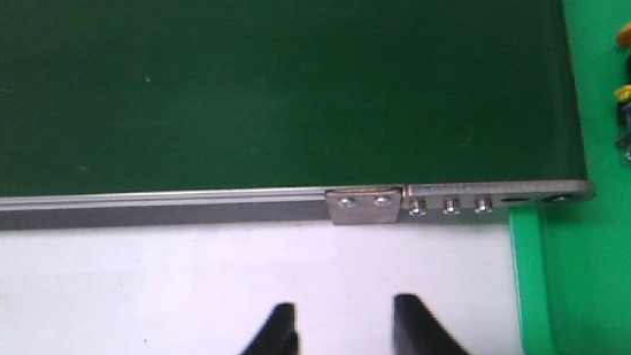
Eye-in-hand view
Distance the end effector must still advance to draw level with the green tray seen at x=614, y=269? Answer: 16.5 cm.
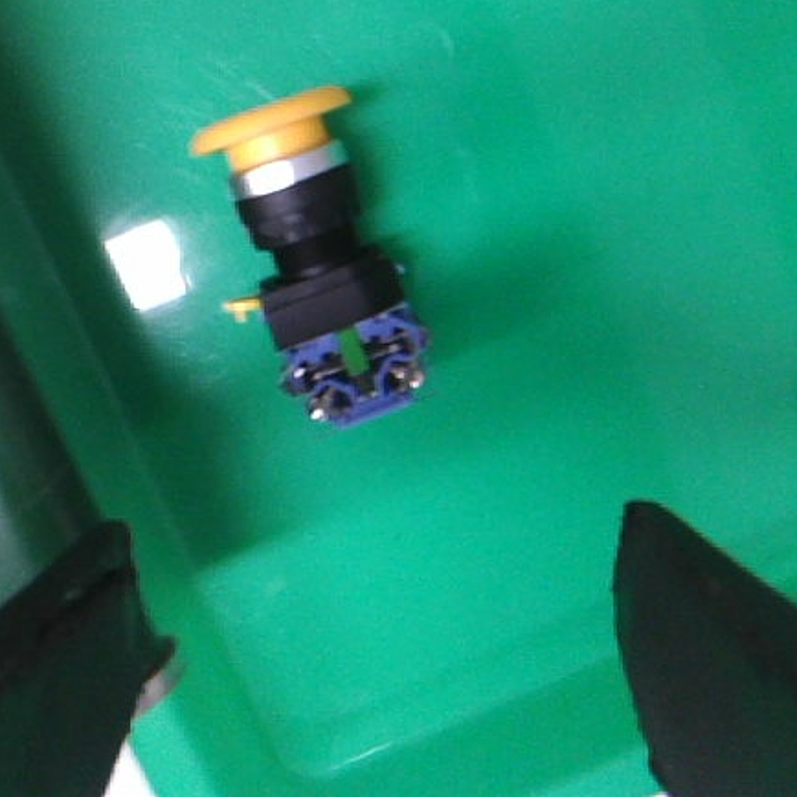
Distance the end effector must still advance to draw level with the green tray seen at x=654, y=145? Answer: 15.0 cm.
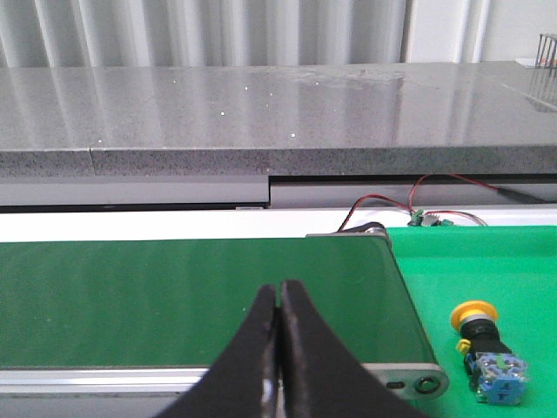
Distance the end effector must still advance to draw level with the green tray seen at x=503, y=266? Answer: 32.2 cm.
